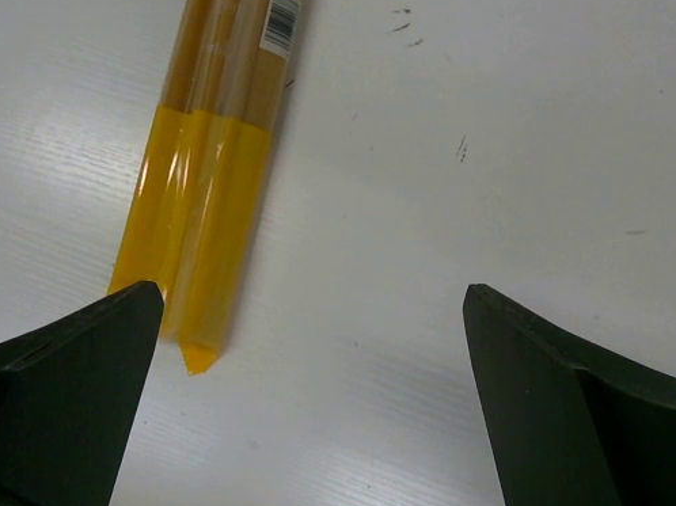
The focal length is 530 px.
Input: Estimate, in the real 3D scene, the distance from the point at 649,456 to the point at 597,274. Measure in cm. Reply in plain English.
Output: Going straight from the point at 649,456 to the point at 597,274 covers 29.7 cm.
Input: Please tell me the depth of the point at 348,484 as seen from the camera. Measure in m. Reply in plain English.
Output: The point at 348,484 sits 0.334 m from the camera.
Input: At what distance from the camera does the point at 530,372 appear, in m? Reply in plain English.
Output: From where the picture was taken, the point at 530,372 is about 0.103 m away.
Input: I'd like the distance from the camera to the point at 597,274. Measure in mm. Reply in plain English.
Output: The range from the camera to the point at 597,274 is 334 mm.
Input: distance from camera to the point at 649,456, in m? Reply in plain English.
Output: Looking through the camera, the point at 649,456 is about 0.065 m away.
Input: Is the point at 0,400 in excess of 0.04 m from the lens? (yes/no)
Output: Yes.
